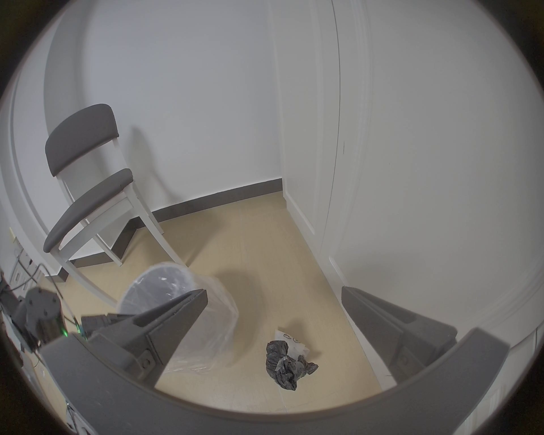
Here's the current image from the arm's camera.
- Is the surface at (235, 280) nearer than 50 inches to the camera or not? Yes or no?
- yes
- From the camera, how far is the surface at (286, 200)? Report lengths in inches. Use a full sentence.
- Along the camera's viewing axis, the surface at (286, 200) is 28.3 inches out.
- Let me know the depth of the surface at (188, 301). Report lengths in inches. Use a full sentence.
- The photo places the surface at (188, 301) at a depth of 2.7 inches.
